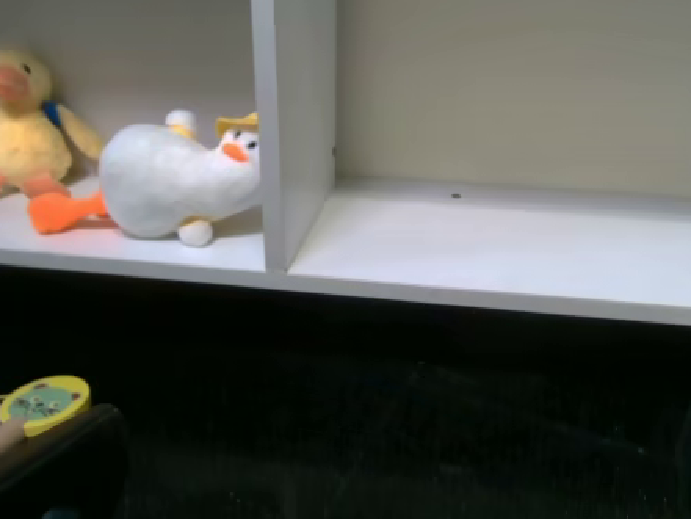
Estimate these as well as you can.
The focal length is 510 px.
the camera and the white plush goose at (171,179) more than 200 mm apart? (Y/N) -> Y
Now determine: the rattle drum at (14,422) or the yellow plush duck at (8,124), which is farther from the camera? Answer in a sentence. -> Between the rattle drum at (14,422) and the yellow plush duck at (8,124), the greater distance from the camera belongs to the yellow plush duck.
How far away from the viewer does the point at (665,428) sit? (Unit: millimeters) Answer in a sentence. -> Relative to the camera, the point at (665,428) sits at a depth of 322 mm.
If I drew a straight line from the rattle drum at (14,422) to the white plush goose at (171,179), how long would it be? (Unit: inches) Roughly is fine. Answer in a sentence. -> The straight-line distance between the rattle drum at (14,422) and the white plush goose at (171,179) is 7 in.
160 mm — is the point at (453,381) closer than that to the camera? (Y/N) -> N
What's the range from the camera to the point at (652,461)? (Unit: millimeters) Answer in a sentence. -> The range from the camera to the point at (652,461) is 298 mm.
